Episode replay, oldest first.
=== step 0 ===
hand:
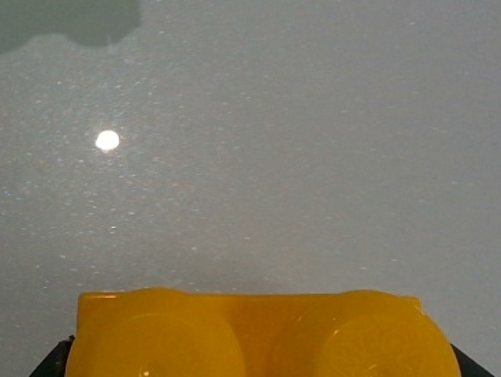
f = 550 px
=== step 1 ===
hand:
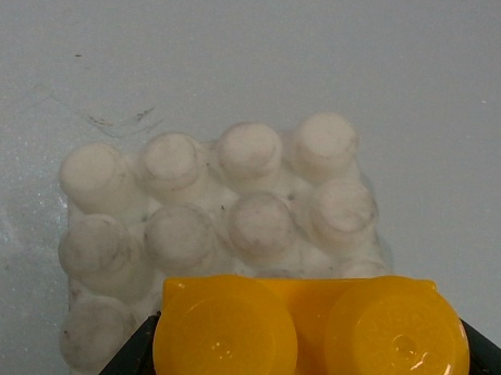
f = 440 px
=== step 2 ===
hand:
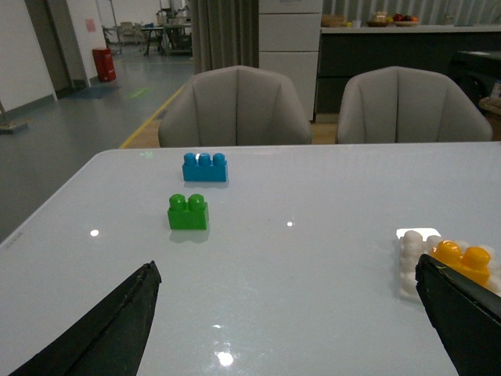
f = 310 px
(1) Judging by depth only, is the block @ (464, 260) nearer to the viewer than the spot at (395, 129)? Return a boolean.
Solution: true
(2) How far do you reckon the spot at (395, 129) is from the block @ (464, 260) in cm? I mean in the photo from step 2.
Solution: About 73cm.
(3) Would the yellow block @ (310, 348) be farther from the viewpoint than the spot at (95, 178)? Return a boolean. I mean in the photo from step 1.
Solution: false
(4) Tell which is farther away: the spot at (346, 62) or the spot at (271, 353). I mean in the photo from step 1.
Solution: That's the spot at (346, 62).
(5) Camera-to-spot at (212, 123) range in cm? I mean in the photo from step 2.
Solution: 101cm or so.
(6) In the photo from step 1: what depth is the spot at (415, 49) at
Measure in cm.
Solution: Its depth is about 23cm.
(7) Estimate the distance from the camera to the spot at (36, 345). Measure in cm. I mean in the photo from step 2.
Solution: About 36cm from the camera.
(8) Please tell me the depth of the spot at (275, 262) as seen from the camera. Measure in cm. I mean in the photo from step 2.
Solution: Roughly 48cm from the viewpoint.
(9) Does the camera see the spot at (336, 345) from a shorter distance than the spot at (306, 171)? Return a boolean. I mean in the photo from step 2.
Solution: true
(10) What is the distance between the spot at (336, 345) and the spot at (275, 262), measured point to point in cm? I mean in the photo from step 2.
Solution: Approximately 15cm.
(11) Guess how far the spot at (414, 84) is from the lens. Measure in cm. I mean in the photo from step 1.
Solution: Close to 22cm.
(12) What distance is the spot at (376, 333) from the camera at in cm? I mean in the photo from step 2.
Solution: 37cm, roughly.
